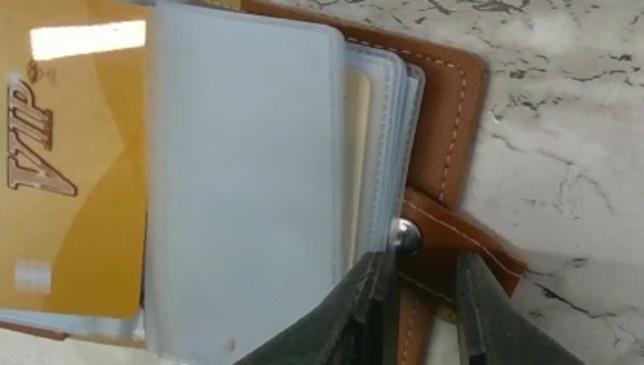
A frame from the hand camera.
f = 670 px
farther from camera: the point at (176, 94) than the point at (489, 298)?

yes

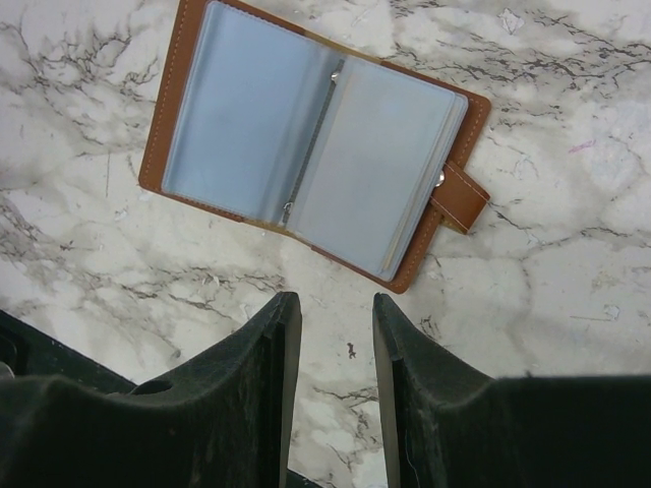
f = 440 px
farther from camera: the point at (544, 425) than the point at (573, 101)?

no

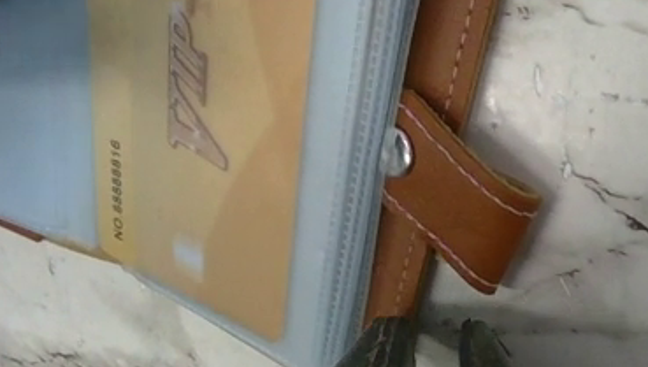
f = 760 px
farther from camera: the point at (16, 148) than the point at (522, 144)?

yes

